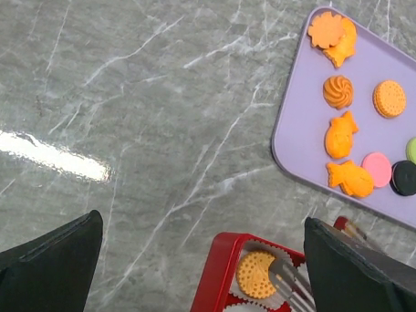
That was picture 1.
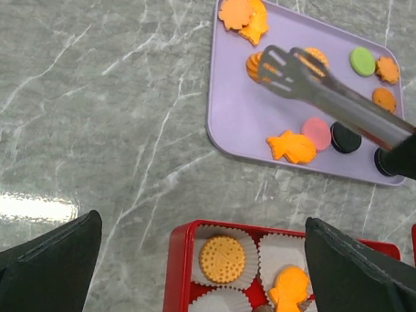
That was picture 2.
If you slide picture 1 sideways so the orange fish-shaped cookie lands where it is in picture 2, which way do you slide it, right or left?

Left.

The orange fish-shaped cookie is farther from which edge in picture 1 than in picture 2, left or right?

Left.

